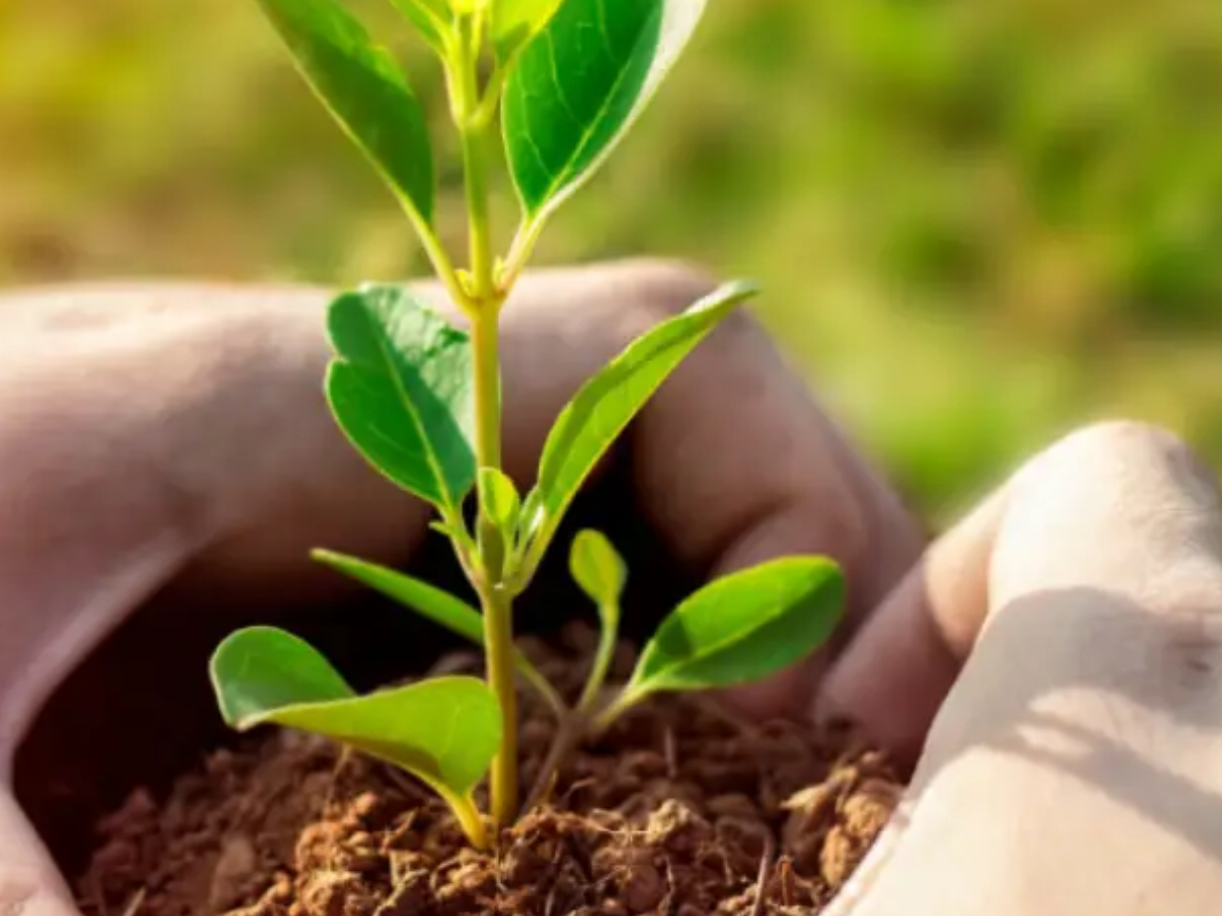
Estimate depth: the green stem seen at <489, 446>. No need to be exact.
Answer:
48 cm.
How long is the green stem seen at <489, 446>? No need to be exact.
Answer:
11 cm.
